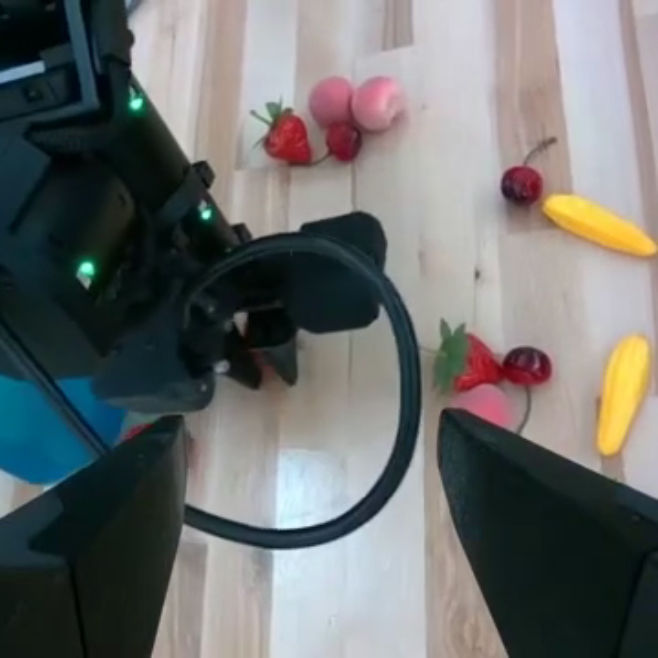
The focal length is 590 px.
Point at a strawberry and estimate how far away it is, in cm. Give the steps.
Pixel: (465, 364)
Edges: (437, 354), (496, 360)
Apparent size = √((496 − 437)² + (360 − 354)²) = 59 px
Actual size ≈ 3.1 cm
Distance = focal length × actual size / apparent size = 590 × 3.1 / 59 = 31.0 cm
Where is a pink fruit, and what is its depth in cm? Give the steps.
Pixel: (381, 99)
Edges: (357, 123), (397, 83)
Apparent size = √((397 − 357)² + (123 − 83)²) = 57 px
Actual size ≈ 3.5 cm
Distance = focal length × actual size / apparent size = 590 × 3.5 / 57 = 36.2 cm
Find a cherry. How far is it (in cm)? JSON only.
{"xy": [527, 364], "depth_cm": 31.4}
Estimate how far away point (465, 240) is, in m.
0.365
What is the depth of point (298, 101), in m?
0.438
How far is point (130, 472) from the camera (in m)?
0.080
